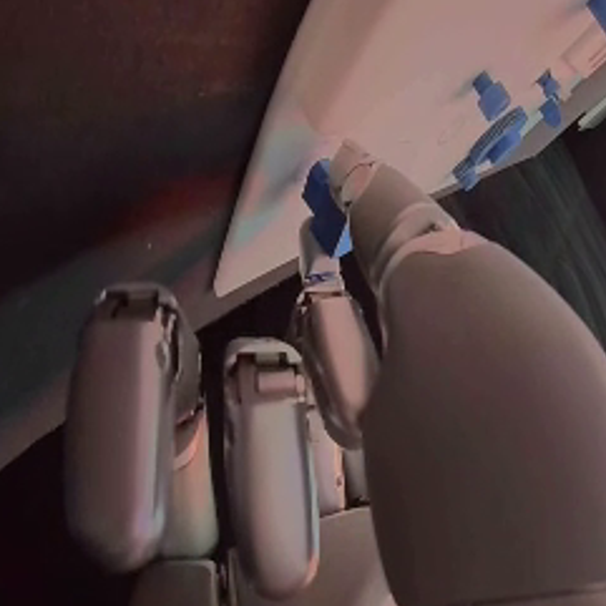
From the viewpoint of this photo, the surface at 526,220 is 102.0 cm away.
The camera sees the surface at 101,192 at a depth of 8.6 cm.
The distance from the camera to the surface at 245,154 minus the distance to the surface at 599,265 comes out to -135.0 cm.
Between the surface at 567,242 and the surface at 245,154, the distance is 165.5 cm.
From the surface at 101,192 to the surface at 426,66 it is 10.2 cm.
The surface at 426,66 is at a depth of 9.5 cm.
